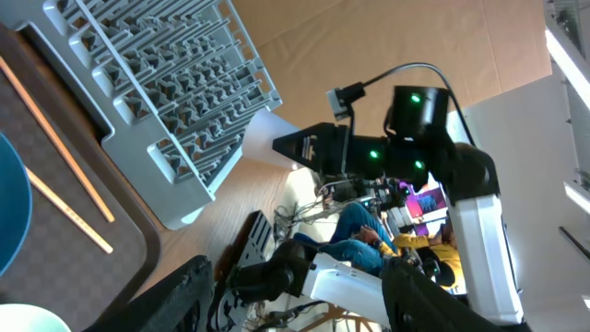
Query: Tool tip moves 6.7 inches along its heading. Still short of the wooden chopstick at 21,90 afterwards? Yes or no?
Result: yes
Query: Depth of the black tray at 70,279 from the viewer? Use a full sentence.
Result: Seen from the camera, the black tray lies at a depth of 12.4 inches.
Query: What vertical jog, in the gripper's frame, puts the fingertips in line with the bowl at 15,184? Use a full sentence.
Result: The up/down move of the end effector in its own frame that lines it up with the bowl at 15,184 is 2.3 inches down.
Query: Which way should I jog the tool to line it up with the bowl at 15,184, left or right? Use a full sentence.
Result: In this image, the bowl at 15,184 sits on the gripper's left.
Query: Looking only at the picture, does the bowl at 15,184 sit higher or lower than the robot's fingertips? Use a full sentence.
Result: In the picture, the bowl at 15,184 appears higher than the robot's fingertips.
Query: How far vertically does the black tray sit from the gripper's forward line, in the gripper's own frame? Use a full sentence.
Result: In the end effector frame, the vertical misalignment between the approach axis and the black tray is 6.9 inches down.
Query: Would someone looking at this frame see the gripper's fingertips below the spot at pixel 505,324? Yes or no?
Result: No.
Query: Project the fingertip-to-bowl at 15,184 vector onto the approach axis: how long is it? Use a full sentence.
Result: The approach-axis offset between the TCP and the bowl at 15,184 is 6.3 inches.
